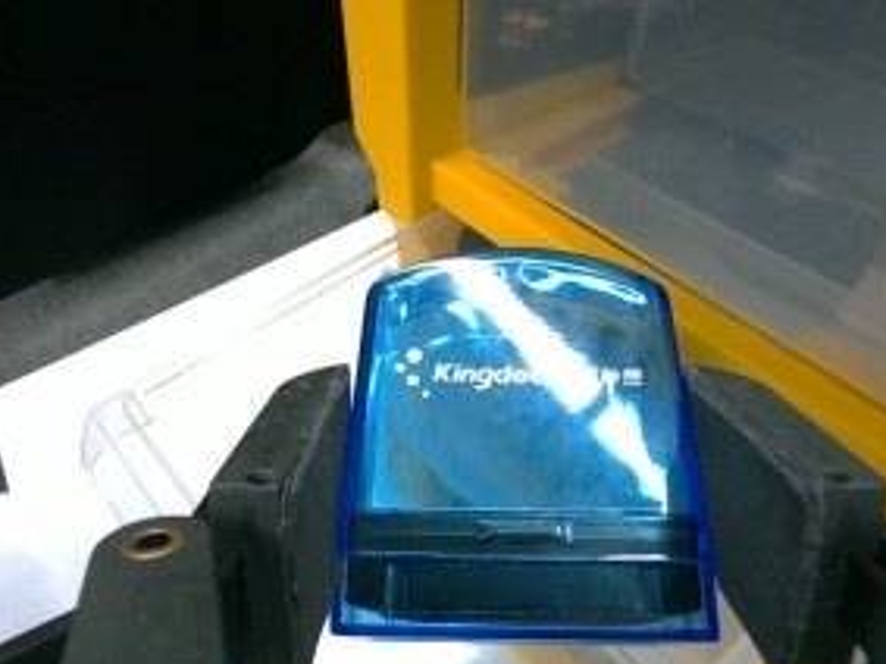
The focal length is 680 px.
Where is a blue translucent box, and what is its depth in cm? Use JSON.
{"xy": [527, 527], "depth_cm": 9.1}
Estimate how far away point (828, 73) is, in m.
0.097
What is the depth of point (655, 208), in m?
0.130
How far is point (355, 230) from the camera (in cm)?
50.6
